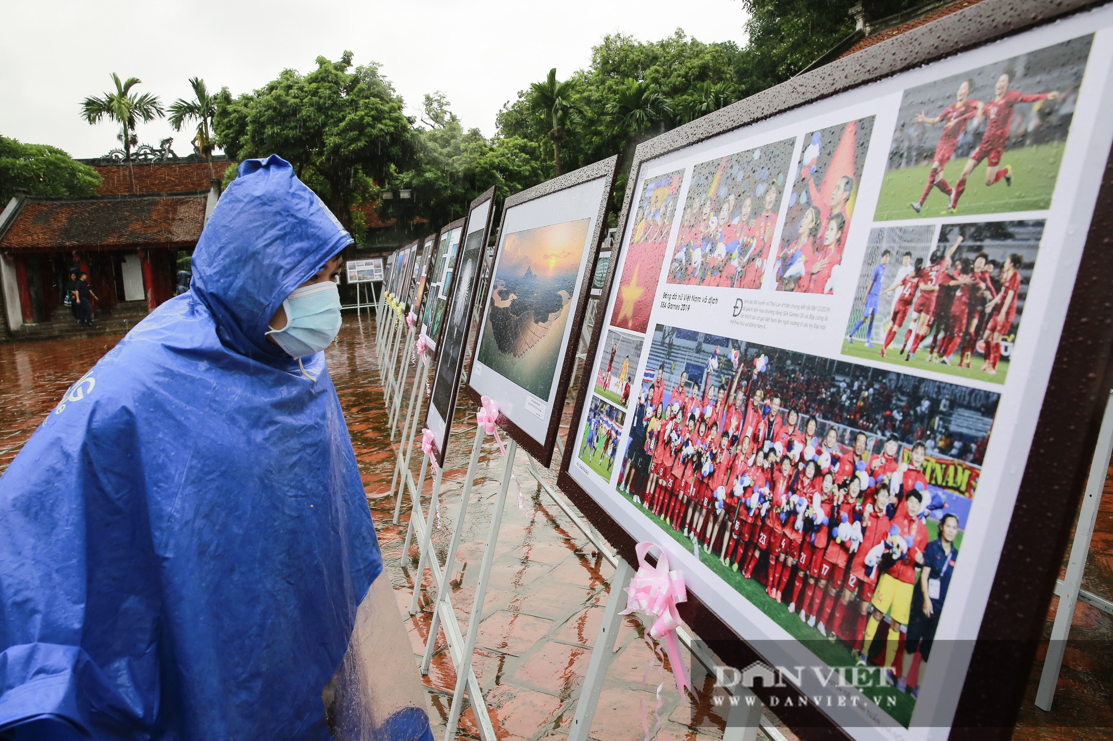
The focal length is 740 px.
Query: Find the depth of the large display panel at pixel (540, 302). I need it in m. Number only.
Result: 2.06
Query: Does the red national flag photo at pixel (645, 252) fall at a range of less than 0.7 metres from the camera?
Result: no
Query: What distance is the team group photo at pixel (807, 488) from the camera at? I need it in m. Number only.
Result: 0.98
